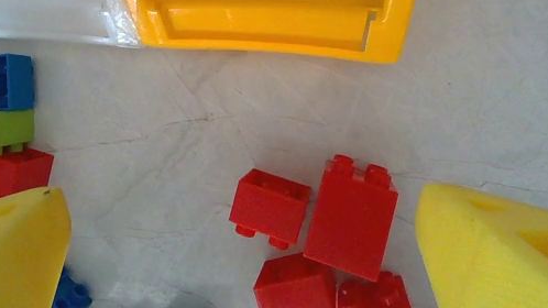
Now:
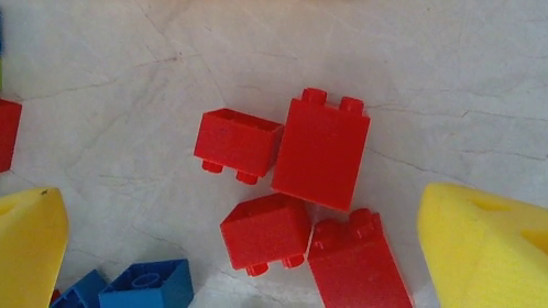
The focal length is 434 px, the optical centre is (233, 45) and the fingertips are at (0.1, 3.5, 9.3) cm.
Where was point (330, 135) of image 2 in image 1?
[360, 208]
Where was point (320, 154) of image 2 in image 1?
[351, 226]
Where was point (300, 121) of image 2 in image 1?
[332, 193]
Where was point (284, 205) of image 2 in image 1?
[315, 271]
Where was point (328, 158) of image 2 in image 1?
[358, 230]
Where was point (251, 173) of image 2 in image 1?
[283, 239]
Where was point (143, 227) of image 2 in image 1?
[172, 280]
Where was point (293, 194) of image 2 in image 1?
[325, 262]
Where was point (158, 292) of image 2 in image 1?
out of view
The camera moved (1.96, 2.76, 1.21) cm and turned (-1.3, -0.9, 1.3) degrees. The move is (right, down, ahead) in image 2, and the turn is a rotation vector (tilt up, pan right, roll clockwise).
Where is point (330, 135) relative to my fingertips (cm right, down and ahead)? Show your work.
In image 1: (360, 208)
Lens distortion: small
With the camera's turn undone = (360, 208) rotated by (1.3, 0.9, -1.3) degrees = (370, 195)
Shift in y = 195 - 135 = 60 px
Pixels from centre = 195 - 45 = 150 px
Depth = (focal length · move down - pixels from centre · move ahead) / shift = (434 · 2.76 - 150 · 1.21) / 60 = (1197.84 - 181.5) / 60 = 1016.34 / 60 = 16.9 cm
Right of the camera = (x - centre x) · depth / focal length = (330 - 233) · 16.9 / 434 = 3.8 cm
Down from the camera = (y - centre y) · depth / focal length = (135 - 45) · 16.9 / 434 = 3.5 cm
Offset = (right, down, depth) - fingertips = (3.8, 3.5, 16.9) - (0.1, 3.5, 9.3) = (3.7, 0.0, 7.6) cm
Would closing now pinch that exact spot? no
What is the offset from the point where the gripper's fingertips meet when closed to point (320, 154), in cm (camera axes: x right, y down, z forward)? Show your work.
In image 1: (351, 226)
Lens distortion: small
With the camera's turn undone = (351, 226) rotated by (1.3, 0.9, -1.3) degrees = (361, 213)
Shift in y = 213 - 154 = 59 px
Pixels from centre = 213 - 45 = 168 px
Depth = (focal length · move down - pixels from centre · move ahead) / shift = (434 · 2.76 - 168 · 1.21) / 59 = (1197.84 - 203.28) / 59 = 994.56 / 59 = 16.9 cm
Right of the camera = (x - centre x) · depth / focal length = (320 - 233) · 16.9 / 434 = 3.4 cm
Down from the camera = (y - centre y) · depth / focal length = (154 - 45) · 16.9 / 434 = 4.2 cm
Offset = (right, down, depth) - fingertips = (3.4, 4.2, 16.9) - (0.1, 3.5, 9.3) = (3.3, 0.7, 7.6) cm
Would closing now pinch that exact spot? no
